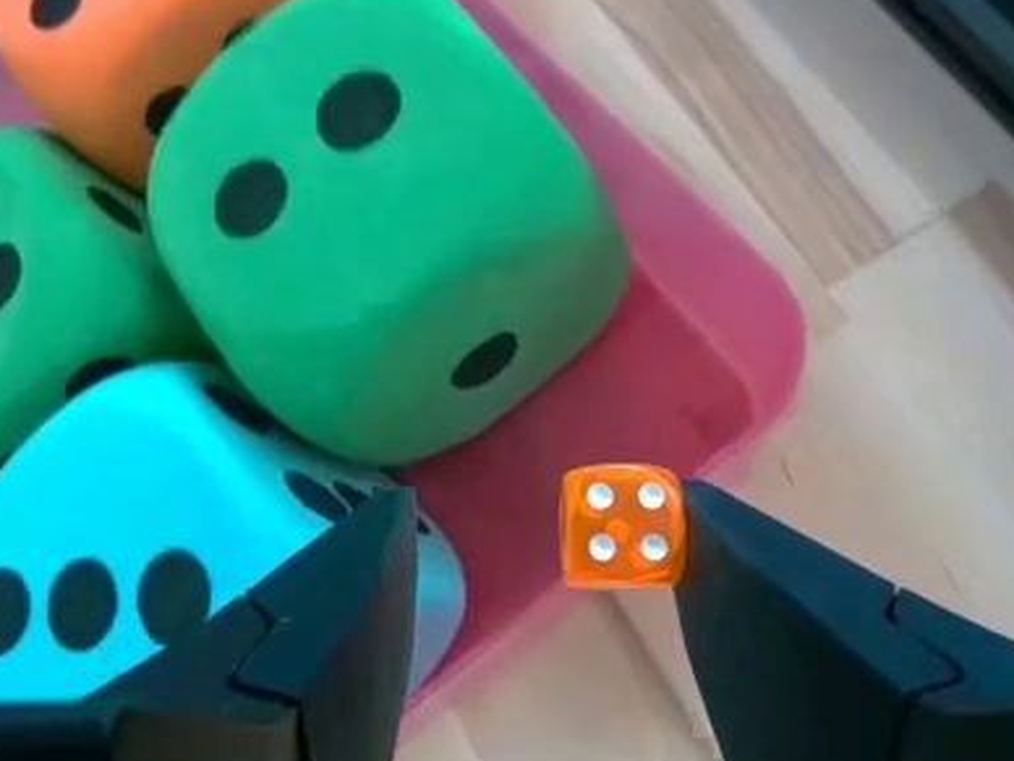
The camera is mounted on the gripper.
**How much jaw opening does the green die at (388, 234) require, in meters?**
0.076 meters

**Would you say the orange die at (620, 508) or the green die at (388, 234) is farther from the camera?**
the green die

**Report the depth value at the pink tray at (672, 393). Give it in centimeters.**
21.2 centimeters

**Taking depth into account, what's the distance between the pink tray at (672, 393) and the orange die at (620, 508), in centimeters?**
11.3 centimeters

